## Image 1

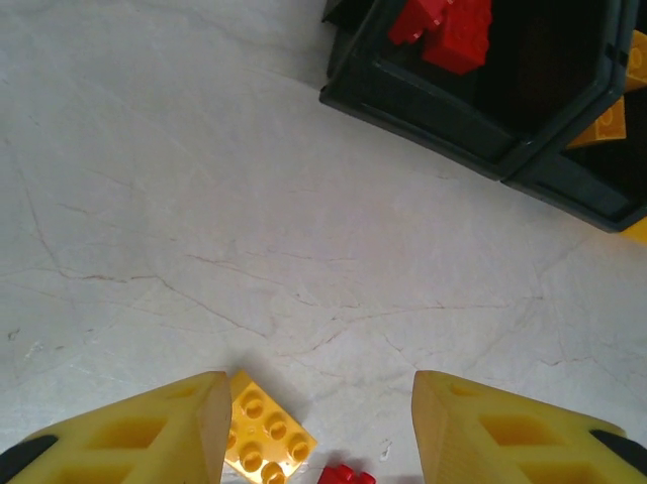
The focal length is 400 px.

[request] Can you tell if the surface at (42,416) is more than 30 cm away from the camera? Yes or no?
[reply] no
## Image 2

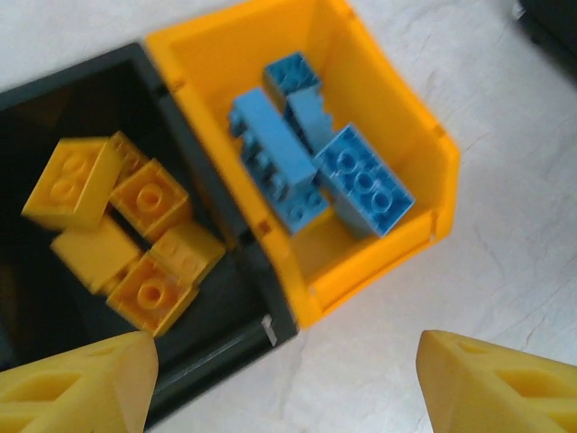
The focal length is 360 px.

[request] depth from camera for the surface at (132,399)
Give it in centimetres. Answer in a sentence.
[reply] The distance between the lens and the surface at (132,399) is 8.0 cm.
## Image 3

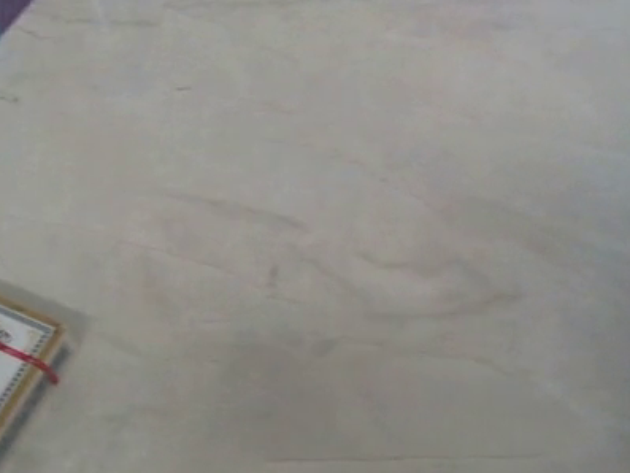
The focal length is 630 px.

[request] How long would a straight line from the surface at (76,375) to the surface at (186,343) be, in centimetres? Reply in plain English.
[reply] Straight-line distance, the surface at (76,375) to the surface at (186,343): 4.8 cm.
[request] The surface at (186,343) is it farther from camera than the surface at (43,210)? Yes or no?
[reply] no
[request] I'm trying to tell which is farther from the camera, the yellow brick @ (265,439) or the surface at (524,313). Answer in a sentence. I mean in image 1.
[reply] Of the pair the yellow brick @ (265,439) and the surface at (524,313), the one farther out is the surface at (524,313).
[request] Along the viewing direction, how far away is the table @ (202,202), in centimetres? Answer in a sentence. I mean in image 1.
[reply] The table @ (202,202) has a depth from the camera of 18.1 cm.
